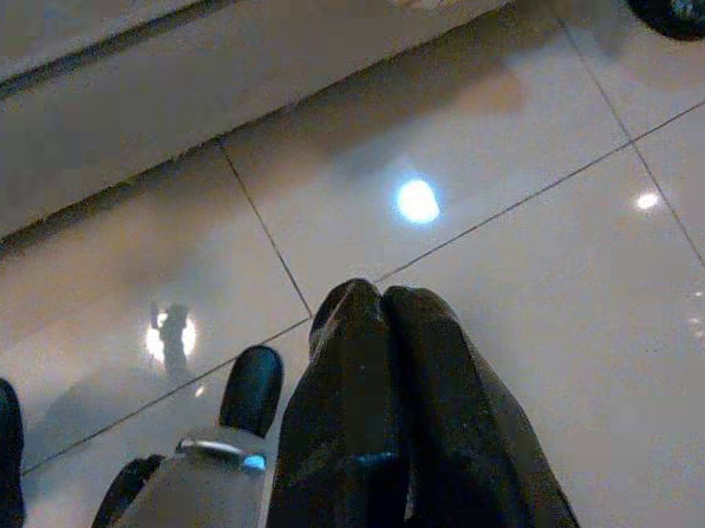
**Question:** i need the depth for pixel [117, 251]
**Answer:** 62.5 centimeters

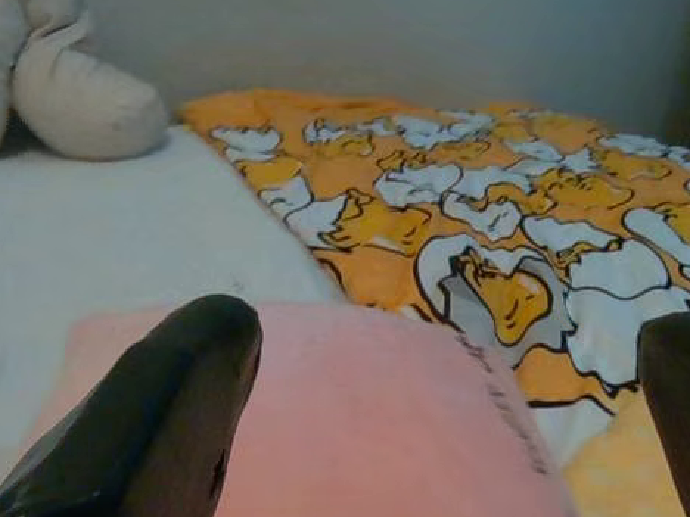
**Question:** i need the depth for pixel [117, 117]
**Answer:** 94.5 centimeters

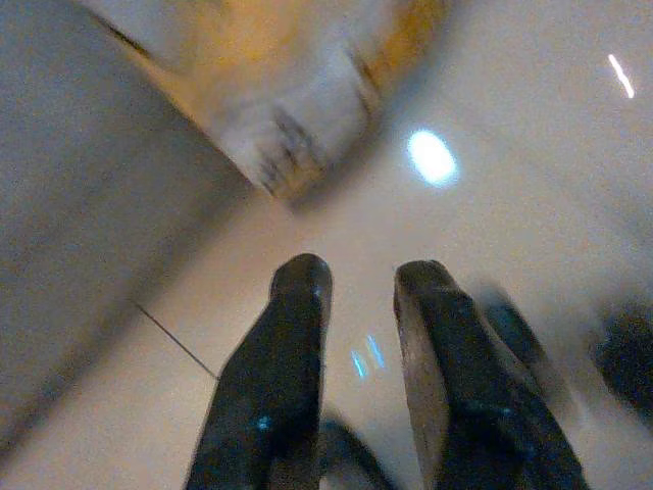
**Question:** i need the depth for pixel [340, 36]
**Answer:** 39.5 centimeters

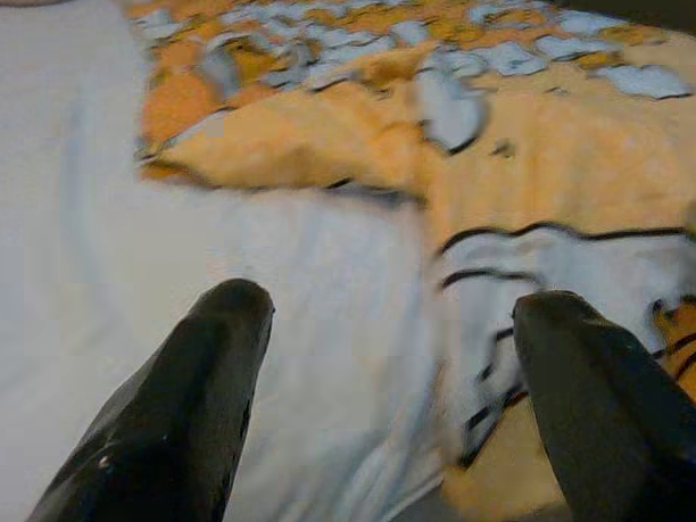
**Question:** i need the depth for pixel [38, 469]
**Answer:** 23.7 centimeters

